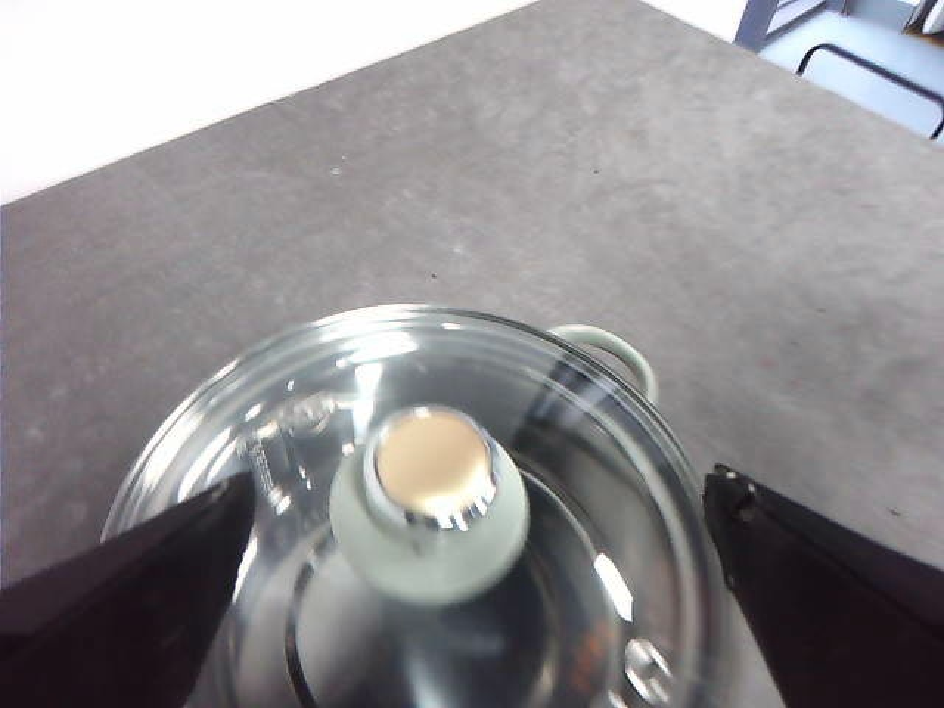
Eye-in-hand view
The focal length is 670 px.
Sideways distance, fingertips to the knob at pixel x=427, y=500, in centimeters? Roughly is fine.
left 2
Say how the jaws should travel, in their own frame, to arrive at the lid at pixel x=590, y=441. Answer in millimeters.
right 54; down 87; forward 184
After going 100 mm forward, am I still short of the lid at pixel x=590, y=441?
Yes
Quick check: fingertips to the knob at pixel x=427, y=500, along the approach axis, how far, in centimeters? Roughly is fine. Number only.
8
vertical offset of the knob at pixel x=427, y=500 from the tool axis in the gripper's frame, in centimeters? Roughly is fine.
down 5
